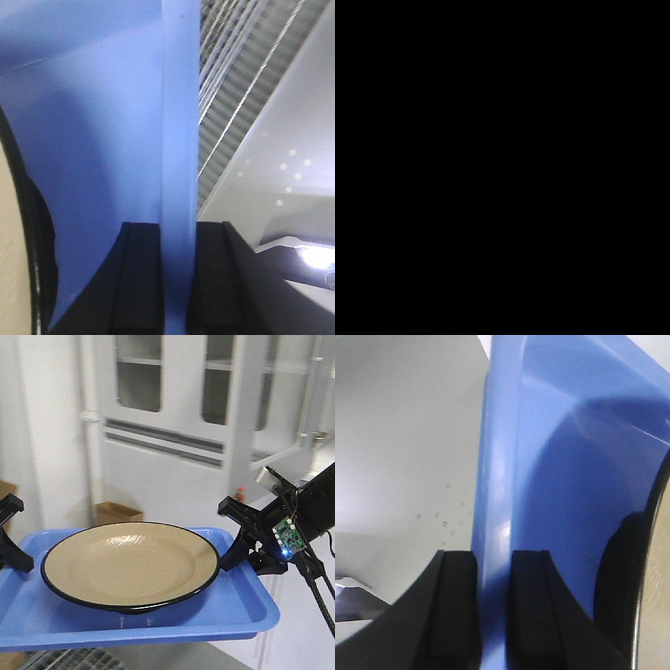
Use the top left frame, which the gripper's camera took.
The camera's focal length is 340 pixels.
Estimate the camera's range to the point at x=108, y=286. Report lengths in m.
0.081
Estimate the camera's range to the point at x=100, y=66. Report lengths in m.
0.218
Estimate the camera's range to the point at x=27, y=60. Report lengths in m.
0.237
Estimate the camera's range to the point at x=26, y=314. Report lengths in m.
0.151
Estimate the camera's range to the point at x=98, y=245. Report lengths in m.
0.209
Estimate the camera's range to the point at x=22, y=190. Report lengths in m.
0.119
